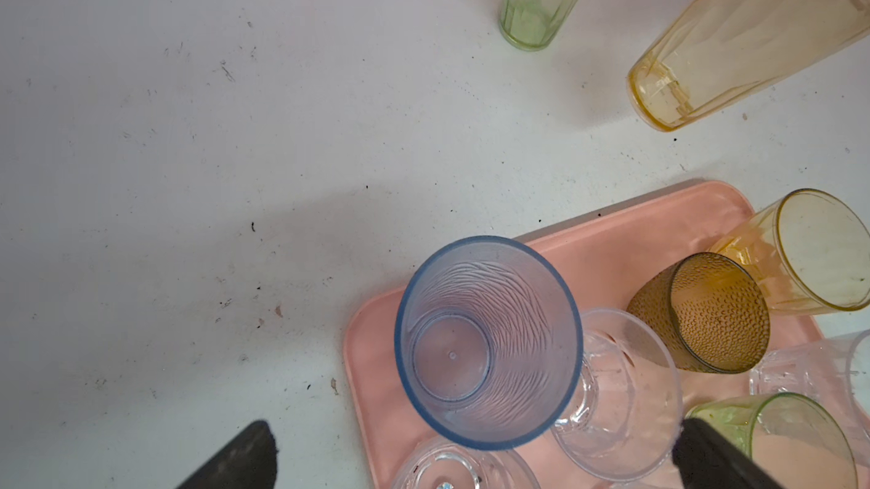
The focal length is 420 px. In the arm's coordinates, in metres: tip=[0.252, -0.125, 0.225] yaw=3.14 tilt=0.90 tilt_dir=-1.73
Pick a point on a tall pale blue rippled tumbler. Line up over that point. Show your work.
Tall pale blue rippled tumbler: at (490, 342)
Where the gripper would land: (436, 434)
Offset right in the picture ≈ 0.053 m
Offset up in the picture ≈ 0.051 m
Picture right, in the arm's axes = (cos(yaw), sin(yaw)) = (cos(3.14), sin(3.14)) = (-1.000, 0.002)
Picture up, in the arm's axes = (-sin(yaw), cos(yaw)) = (-0.002, -1.000)
Move = offset right * picture right + offset up * picture up = 0.053 * (-1.000, 0.002) + 0.051 * (-0.002, -1.000) = (-0.053, -0.051) m
Goal = tip + move = (0.252, -0.125) + (-0.053, -0.051) = (0.199, -0.176) m
Length of the move = sqrt((-0.053)^2 + (-0.051)^2) = 0.074 m
Lined up to begin with (within 0.02 m)? 0.074 >= 0.02, so no
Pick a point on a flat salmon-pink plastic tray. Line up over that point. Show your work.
Flat salmon-pink plastic tray: at (618, 226)
Where the gripper would land: (436, 434)
Offset right in the picture ≈ 0.172 m
Offset up in the picture ≈ 0.146 m
Picture right, in the arm's axes = (cos(yaw), sin(yaw)) = (cos(3.14), sin(3.14)) = (-1.000, 0.002)
Picture up, in the arm's axes = (-sin(yaw), cos(yaw)) = (-0.002, -1.000)
Move = offset right * picture right + offset up * picture up = 0.172 * (-1.000, 0.002) + 0.146 * (-0.002, -1.000) = (-0.172, -0.146) m
Goal = tip + move = (0.252, -0.125) + (-0.172, -0.146) = (0.080, -0.271) m
Length of the move = sqrt((-0.172)^2 + (-0.146)^2) = 0.226 m
Lined up to begin with (within 0.02 m)? 0.226 >= 0.02, so no
